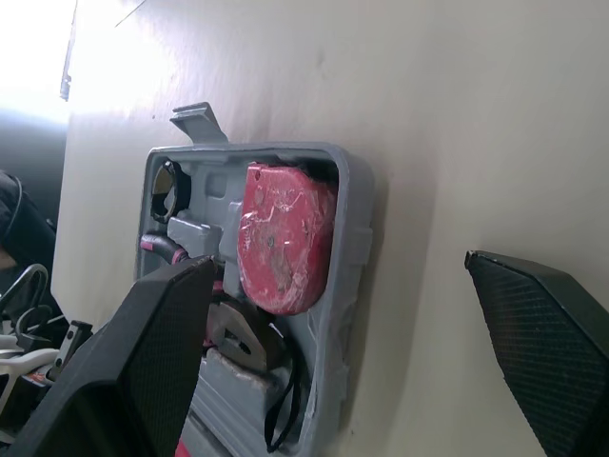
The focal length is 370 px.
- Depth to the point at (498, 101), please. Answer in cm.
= 10.6
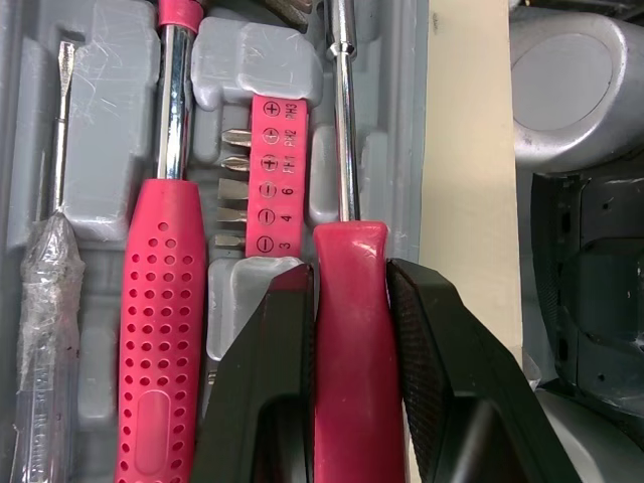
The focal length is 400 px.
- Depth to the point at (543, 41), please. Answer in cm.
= 24.5
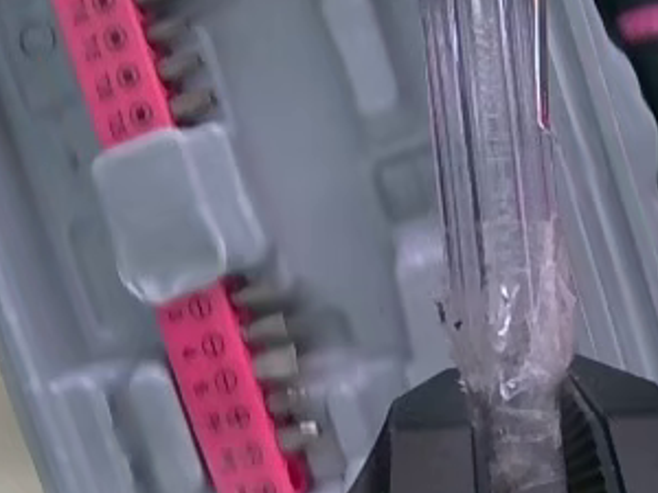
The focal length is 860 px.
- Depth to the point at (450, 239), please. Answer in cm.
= 9.5
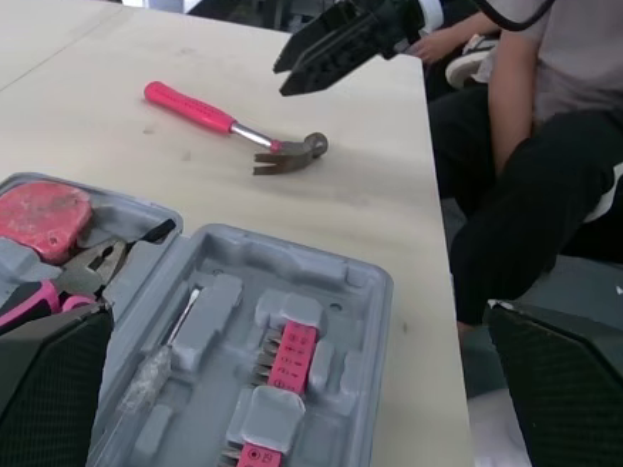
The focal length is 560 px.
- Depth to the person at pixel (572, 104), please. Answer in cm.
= 97.3
